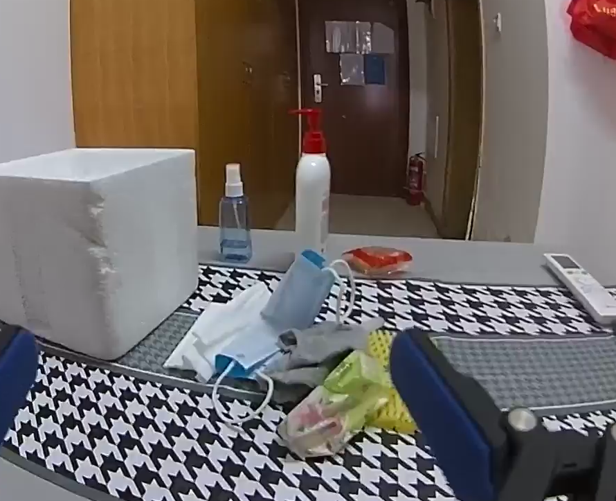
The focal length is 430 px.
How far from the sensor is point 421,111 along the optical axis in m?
3.712

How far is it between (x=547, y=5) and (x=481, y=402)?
152.8cm

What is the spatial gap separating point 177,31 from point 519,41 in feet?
4.429

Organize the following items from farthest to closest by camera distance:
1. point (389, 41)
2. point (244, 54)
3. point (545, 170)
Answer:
point (389, 41)
point (244, 54)
point (545, 170)

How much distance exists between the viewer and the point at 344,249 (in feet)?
2.007

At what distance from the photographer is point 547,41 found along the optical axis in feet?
3.728

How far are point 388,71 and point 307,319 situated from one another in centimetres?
373.1

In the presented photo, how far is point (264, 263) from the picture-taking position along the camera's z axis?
0.557 m

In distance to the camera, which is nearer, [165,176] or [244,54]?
[165,176]

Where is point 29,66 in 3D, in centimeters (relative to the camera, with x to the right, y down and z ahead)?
(-100.8, -68.0, 121.1)

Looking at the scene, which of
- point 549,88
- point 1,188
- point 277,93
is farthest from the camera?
point 277,93

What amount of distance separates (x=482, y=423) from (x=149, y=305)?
0.344 m

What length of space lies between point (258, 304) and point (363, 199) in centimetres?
358.7

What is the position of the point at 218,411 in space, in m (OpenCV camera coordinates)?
(-0.060, 0.118, 0.288)

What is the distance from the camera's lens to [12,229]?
30.2 cm

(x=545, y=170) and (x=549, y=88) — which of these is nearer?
(x=549, y=88)

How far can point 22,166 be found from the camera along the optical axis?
1.197ft

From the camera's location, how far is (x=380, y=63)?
3610 millimetres

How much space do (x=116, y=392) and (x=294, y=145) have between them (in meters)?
3.622

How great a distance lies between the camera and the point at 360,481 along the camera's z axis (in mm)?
236

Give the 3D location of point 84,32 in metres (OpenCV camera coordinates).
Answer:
(-0.890, -0.897, 1.398)

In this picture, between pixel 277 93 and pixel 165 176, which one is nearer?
pixel 165 176

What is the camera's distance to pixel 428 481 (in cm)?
23.5
